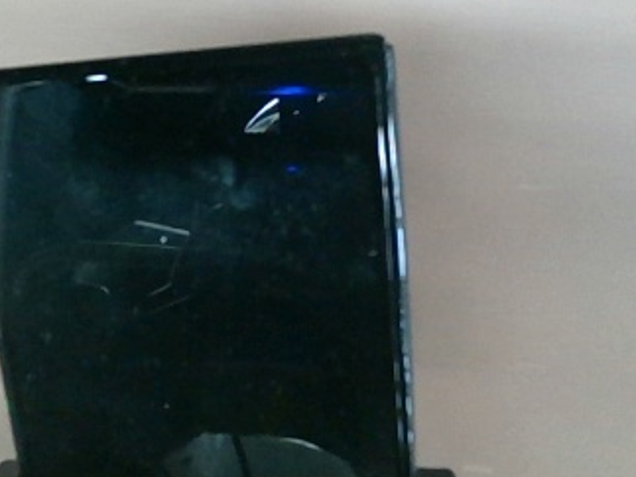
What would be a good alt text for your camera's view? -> A glossy black rectangular object with scratches and reflections in front of a plain pale beige surface.
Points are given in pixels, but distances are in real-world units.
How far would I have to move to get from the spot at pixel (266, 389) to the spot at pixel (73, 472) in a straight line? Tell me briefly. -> Roughly 39 mm in a straight line.
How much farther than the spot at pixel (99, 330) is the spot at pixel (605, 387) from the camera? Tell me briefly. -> 145 mm farther.
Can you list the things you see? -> I see a shiny black slab-like object, a plain beige surface behind it, and small dark parts at the bottom edge.
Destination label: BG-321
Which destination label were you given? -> The destination label is BG-321.
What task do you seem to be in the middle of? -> I can't tell for sure, but I seem to be looking closely at or handling a glossy black object.
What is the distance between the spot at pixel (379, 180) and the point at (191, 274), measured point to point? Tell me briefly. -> ~33 mm
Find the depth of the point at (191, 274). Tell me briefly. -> About 119 mm.
